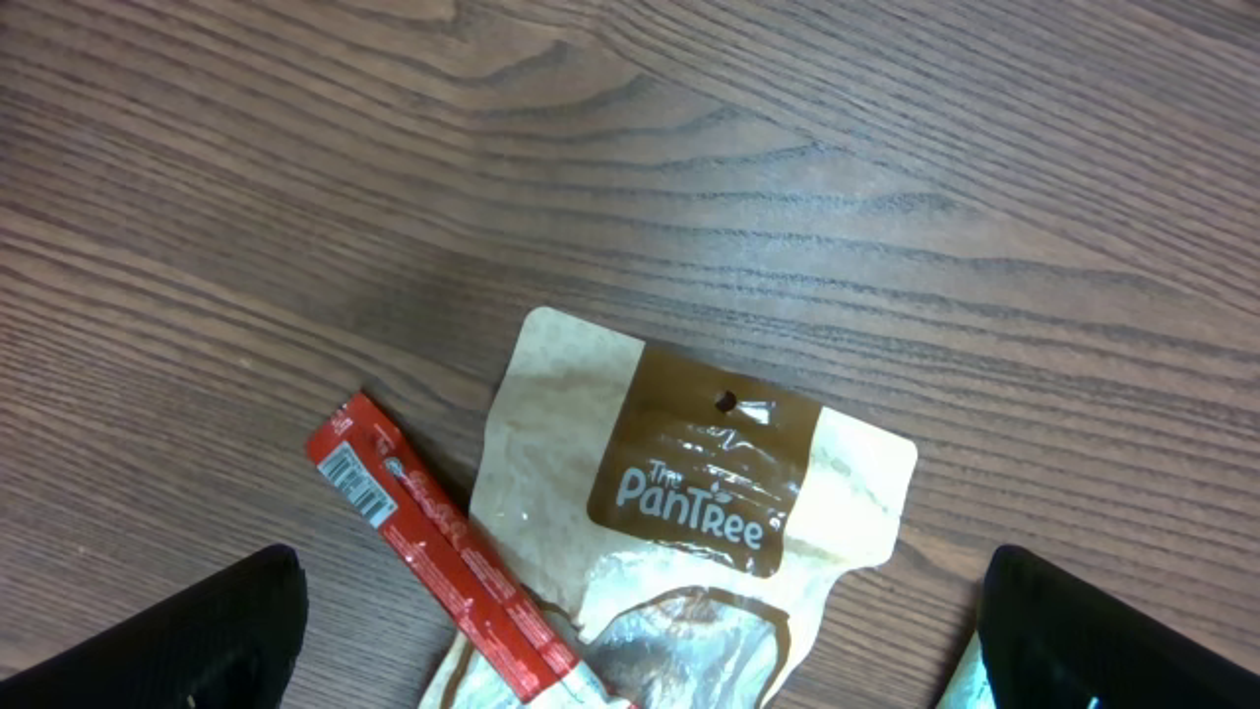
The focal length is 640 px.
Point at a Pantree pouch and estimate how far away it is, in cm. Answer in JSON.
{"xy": [684, 495], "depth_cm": 22.0}
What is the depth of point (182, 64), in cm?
21.6
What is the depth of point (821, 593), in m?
0.238
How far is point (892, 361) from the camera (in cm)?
23.8
